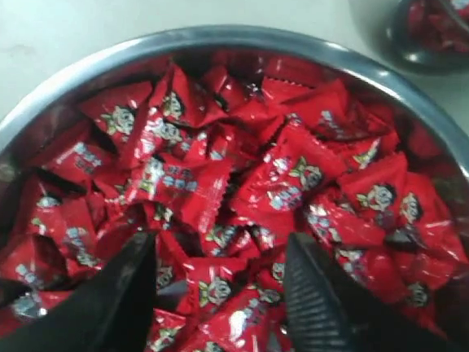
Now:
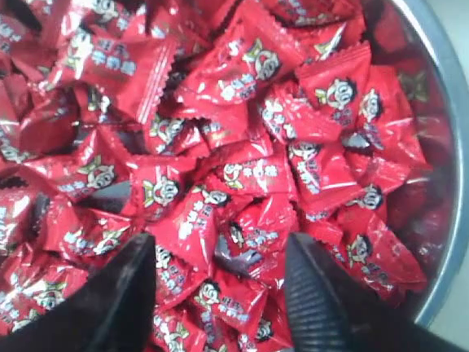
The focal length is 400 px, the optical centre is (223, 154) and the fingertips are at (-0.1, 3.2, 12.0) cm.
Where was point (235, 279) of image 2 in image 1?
out of view
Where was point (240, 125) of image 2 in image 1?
[288, 229]
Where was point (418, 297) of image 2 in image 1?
out of view
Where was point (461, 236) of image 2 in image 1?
out of view
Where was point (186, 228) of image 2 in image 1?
[238, 326]
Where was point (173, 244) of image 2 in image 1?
[226, 343]
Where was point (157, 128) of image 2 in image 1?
[213, 233]
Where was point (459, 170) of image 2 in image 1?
out of view
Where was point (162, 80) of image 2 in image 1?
[220, 194]
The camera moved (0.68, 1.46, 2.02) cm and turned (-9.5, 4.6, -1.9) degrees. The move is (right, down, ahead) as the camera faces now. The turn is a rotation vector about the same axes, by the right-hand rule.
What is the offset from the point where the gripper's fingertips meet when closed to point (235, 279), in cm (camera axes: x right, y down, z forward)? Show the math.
In image 1: out of view, so can't triangulate
Depth by eye ≈ 18.3 cm
Right of the camera = (x − centre x) × depth ÷ focal length = (235 − 223) × 18.3 ÷ 400 = 0.5 cm
Down from the camera = (y − centre y) × depth ÷ focal length = (279 − 154) × 18.3 ÷ 400 = 5.7 cm
From the fingertips = (right, down, depth) − fingertips = (0.5, 5.7, 18.3) − (-0.1, 3.2, 12.0) = (0.6, 2.5, 6.3) cm
If I closed now, would that point be between the fingertips? no
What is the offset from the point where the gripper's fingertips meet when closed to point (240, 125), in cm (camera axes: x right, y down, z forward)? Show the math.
In image 1: (288, 229)
Lens distortion: small
With the camera's turn undone = (288, 229) rotated by (9.5, -4.6, 1.9) degrees = (253, 163)
Disparity in y = 163 − 125 = 38 px
Pixels from centre = 163 − 154 = 9 px
Depth = (focal length × move down − pixels from centre × move ahead) ÷ disparity = (400 × 1.46 − 9 × 2.02) ÷ 38 = (584 − 18.18) ÷ 38 = 565.82 ÷ 38 = 14.9 cm
Right of the camera = (x − centre x) × depth ÷ focal length = (240 − 223) × 14.9 ÷ 400 = 0.6 cm
Down from the camera = (y − centre y) × depth ÷ focal length = (125 − 154) × 14.9 ÷ 400 = -1.1 cm
From the fingertips = (right, down, depth) − fingertips = (0.6, -1.1, 14.9) − (-0.1, 3.2, 12.0) = (0.7, -4.3, 2.9) cm
If I closed now, would that point be between the fingertips? no
